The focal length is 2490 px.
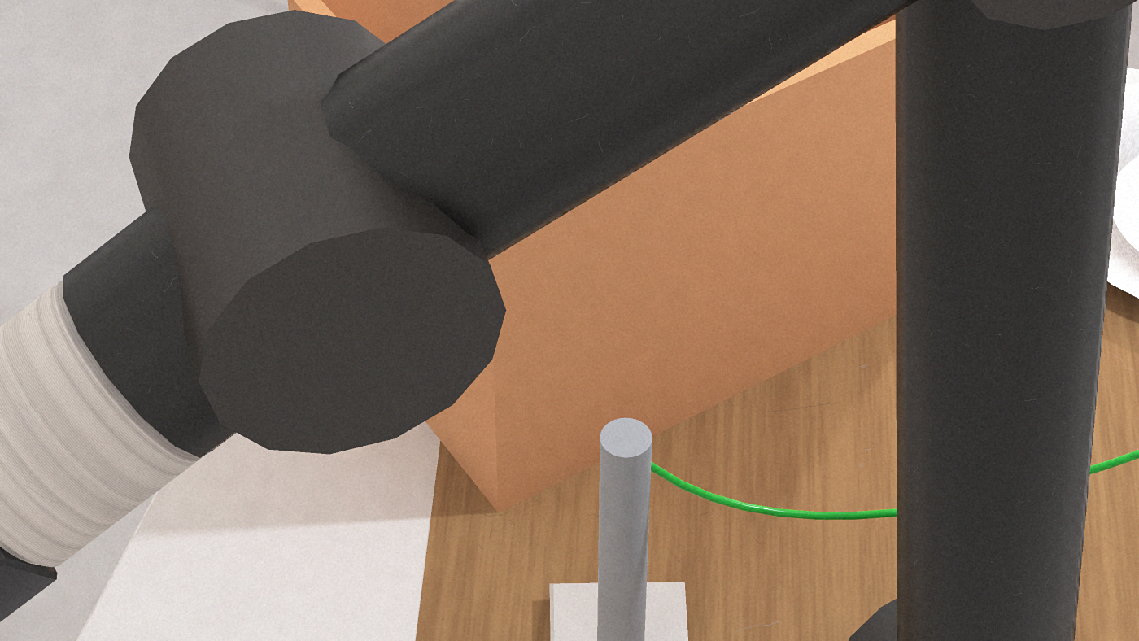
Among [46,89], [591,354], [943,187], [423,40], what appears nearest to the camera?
[423,40]

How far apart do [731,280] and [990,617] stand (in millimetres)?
391

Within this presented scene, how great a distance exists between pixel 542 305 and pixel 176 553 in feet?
0.808

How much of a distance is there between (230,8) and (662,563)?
1.475 meters

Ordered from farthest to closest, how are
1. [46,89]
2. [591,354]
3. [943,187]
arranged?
[46,89], [591,354], [943,187]

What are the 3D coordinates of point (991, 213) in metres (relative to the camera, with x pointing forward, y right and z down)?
(0.792, 0.134, -0.034)

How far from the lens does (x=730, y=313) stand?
133.8 cm

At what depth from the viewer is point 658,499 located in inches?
52.77

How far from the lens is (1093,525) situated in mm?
1329

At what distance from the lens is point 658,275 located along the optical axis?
127.9 centimetres

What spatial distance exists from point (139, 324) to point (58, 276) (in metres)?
1.670

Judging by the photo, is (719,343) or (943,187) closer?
(943,187)

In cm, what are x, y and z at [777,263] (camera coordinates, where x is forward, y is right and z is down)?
(133.3, 11.1, -3.0)

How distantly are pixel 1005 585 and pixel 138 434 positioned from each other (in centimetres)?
35.7

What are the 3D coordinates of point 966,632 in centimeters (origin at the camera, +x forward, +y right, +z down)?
(97.1, 15.5, 12.2)

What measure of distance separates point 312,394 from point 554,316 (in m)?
0.506

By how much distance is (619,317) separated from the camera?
1.283 meters

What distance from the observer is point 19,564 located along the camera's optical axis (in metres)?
0.773

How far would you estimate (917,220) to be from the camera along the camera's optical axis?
0.820 metres

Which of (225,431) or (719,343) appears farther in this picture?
(719,343)

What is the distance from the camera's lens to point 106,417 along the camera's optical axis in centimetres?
75.1

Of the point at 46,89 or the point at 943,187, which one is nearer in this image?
the point at 943,187

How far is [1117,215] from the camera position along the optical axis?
148.5 centimetres
